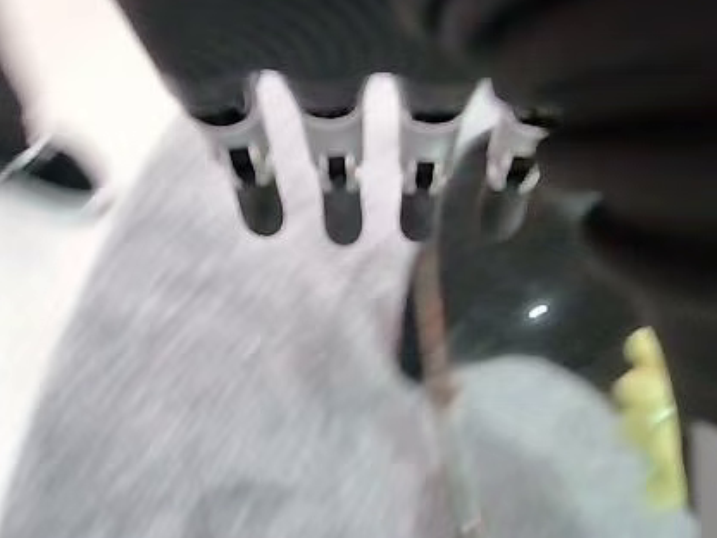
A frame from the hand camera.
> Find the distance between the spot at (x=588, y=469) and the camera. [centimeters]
about 64.8 cm
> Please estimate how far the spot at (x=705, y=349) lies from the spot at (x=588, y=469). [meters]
about 0.653 m
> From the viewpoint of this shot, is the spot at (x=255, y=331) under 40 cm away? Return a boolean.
false
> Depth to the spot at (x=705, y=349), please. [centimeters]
about 9.0 cm
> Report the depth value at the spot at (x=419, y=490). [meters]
about 0.596 m
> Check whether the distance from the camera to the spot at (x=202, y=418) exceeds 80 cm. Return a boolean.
false
